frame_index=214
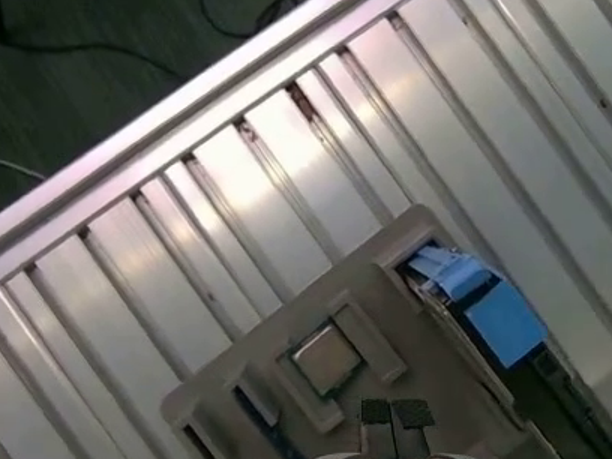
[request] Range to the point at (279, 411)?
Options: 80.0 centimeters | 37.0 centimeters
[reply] 37.0 centimeters
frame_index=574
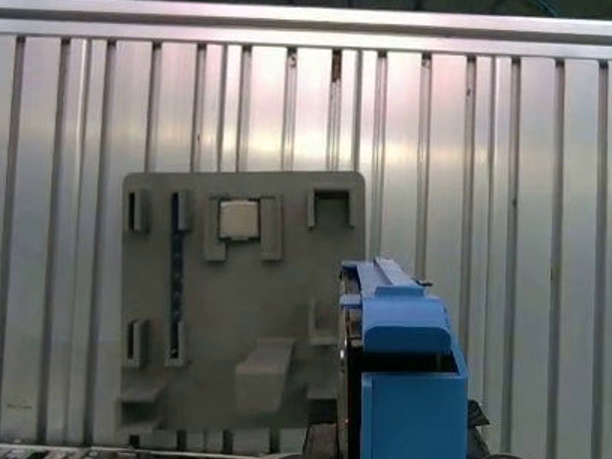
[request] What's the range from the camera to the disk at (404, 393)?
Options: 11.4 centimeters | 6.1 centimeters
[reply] 11.4 centimeters
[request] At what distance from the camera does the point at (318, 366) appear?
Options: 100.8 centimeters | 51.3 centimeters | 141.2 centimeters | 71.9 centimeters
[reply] 51.3 centimeters
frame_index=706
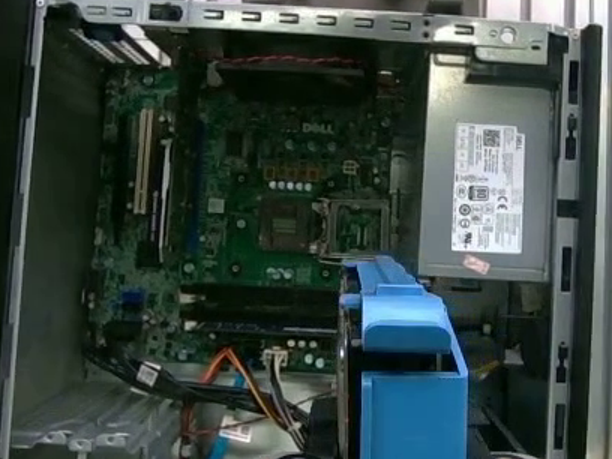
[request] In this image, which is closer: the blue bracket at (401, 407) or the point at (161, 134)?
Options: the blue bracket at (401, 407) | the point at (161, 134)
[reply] the blue bracket at (401, 407)
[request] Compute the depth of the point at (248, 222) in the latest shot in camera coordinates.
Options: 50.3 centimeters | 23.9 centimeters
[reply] 50.3 centimeters
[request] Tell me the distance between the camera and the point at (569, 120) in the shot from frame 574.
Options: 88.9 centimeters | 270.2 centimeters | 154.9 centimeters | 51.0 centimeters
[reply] 51.0 centimeters
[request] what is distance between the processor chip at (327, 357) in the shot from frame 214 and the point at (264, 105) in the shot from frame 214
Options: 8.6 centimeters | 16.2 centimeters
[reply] 16.2 centimeters
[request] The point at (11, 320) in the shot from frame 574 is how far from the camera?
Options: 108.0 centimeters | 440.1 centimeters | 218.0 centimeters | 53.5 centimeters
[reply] 53.5 centimeters
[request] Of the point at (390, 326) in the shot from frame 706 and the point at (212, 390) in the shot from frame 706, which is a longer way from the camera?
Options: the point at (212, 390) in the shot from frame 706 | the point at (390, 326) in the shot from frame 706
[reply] the point at (212, 390) in the shot from frame 706
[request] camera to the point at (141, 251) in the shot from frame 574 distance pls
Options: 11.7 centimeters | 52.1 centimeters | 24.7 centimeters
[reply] 52.1 centimeters
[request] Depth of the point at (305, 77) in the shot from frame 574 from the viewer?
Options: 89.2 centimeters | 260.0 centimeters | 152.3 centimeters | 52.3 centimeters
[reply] 52.3 centimeters
